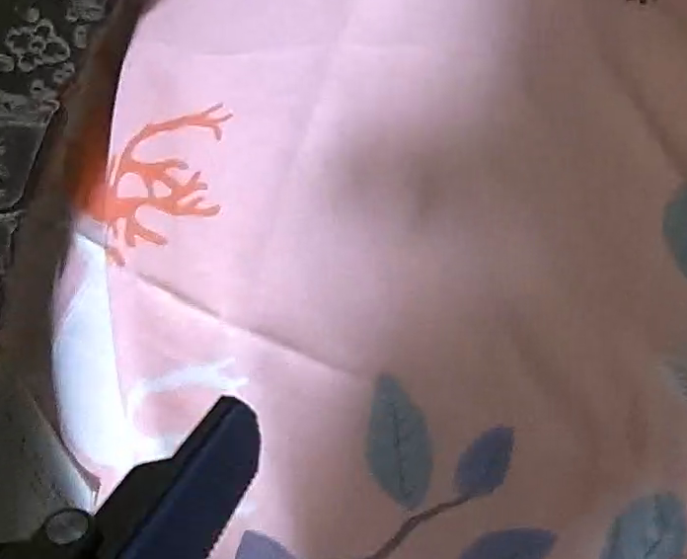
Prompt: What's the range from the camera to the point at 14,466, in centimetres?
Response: 32.2 cm.

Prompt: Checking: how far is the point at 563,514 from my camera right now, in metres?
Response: 0.169 m.

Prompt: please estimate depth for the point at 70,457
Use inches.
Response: 11.4 in.

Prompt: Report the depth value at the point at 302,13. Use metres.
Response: 0.295 m.

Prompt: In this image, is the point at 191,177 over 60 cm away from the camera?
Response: Nope.

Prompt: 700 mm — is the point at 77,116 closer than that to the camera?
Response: Yep.

